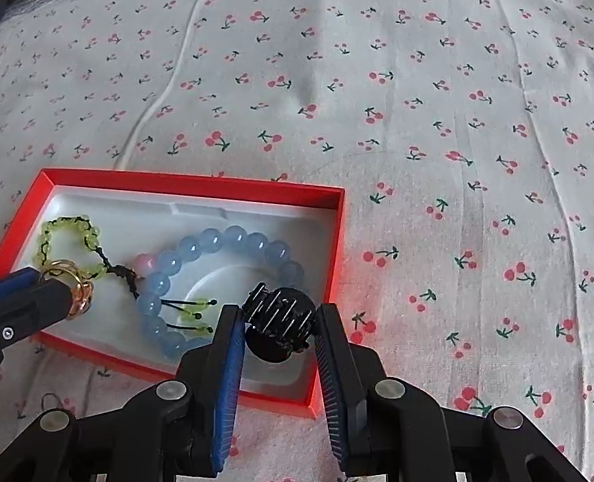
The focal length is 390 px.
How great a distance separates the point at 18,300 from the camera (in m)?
0.12

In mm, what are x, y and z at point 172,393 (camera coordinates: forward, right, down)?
(79, -27, 34)

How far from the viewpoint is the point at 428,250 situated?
203 millimetres

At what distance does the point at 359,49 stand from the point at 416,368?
0.788ft

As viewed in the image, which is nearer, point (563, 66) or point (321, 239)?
point (321, 239)

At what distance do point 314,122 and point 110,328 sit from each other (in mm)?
181

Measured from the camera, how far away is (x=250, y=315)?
11.6 centimetres

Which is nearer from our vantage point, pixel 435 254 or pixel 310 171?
pixel 435 254

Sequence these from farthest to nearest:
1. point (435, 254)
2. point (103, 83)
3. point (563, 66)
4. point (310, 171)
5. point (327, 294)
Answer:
1. point (103, 83)
2. point (563, 66)
3. point (310, 171)
4. point (435, 254)
5. point (327, 294)

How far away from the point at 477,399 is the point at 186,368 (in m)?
0.14

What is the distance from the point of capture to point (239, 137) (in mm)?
247

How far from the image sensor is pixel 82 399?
17.9 centimetres

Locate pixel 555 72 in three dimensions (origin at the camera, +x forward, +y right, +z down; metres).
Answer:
(0.258, 0.223, -0.139)

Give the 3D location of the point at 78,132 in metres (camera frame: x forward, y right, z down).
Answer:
(0.281, -0.182, -0.089)

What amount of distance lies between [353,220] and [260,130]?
86 mm

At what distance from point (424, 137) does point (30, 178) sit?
1.000 ft

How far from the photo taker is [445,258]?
0.20 metres

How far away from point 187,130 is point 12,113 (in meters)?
0.24

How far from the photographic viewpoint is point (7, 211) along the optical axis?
0.25m

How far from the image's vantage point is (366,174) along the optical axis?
22.5 cm

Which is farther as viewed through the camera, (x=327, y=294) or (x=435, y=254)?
(x=435, y=254)

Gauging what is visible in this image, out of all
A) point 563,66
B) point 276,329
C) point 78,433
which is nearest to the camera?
point 78,433

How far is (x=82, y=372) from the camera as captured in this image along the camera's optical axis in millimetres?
187
